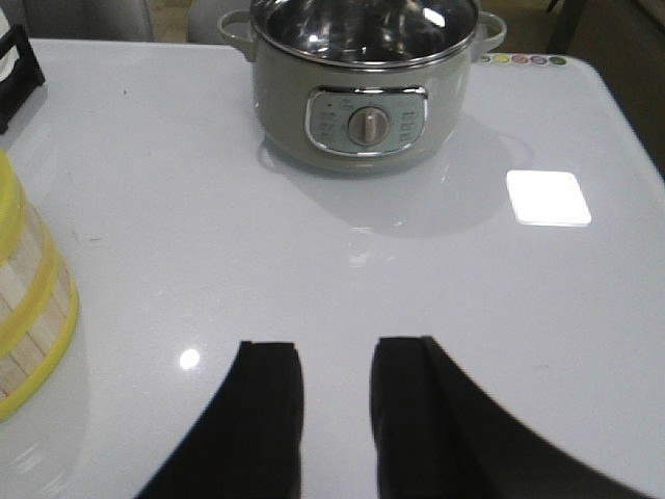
Looking through the camera, point x=363, y=312 is about 453 millimeters away.
The camera sees point x=140, y=241 at a depth of 504 millimeters.
From the lens, point x=317, y=64 is about 471 millimeters away.
In the depth comparison of point x=153, y=308 and point x=423, y=195, the closer one is point x=153, y=308.
Of point x=554, y=375 and point x=414, y=463, the shallower in depth is point x=414, y=463.
Straight-line distance, point x=423, y=195 to point x=363, y=312: 171 millimeters.
